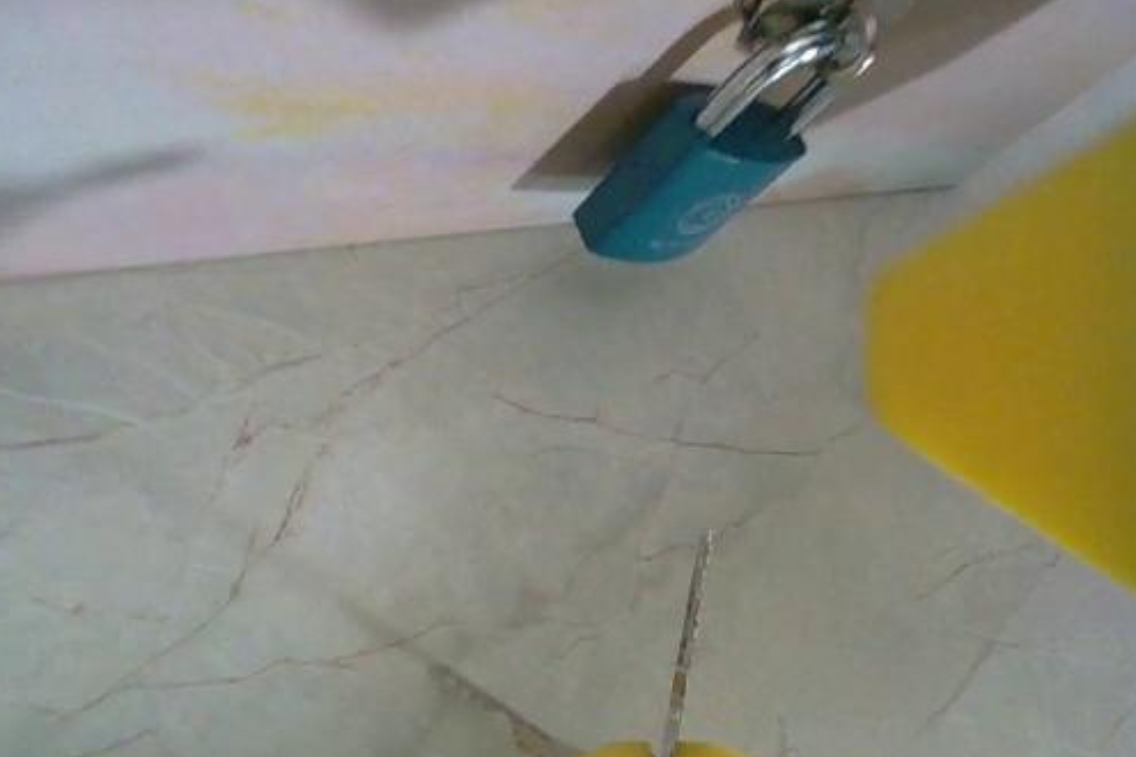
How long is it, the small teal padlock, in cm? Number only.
4.2
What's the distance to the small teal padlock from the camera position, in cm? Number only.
11.3
